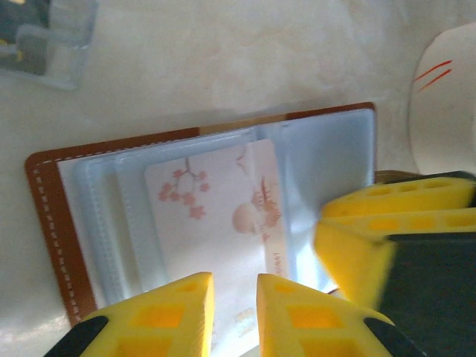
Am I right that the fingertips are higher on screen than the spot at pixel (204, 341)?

Yes.

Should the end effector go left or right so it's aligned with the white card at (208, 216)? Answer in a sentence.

To center on the white card at (208, 216), the arm must translate left.

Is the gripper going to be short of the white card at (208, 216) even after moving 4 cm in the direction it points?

No.

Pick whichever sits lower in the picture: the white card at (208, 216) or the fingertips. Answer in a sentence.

In the picture, the fingertips appear lower than the white card at (208, 216).

